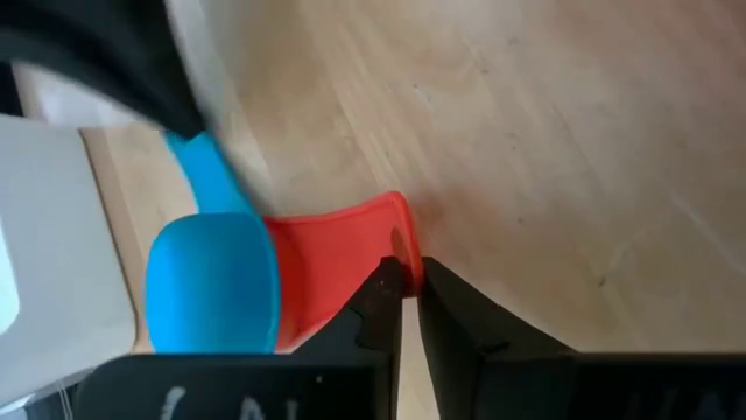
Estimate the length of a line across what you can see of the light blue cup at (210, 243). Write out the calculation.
Real size ≈ 4.4 cm
Endpoints: (154, 243), (271, 243)
Apparent size = 271 - 154 = 117 px
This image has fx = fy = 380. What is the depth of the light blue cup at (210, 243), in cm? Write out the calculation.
Distance from the camera = focal length · real size / apparent size = 380 · 4.4 / 117 = 14.3 cm
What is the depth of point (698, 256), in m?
0.079
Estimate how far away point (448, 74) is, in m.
0.108
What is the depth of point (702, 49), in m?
0.076
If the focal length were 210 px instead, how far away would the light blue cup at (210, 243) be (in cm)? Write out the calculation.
Distance from the camera = focal length · real size / apparent size = 210 · 4.4 / 117 = 7.9 cm
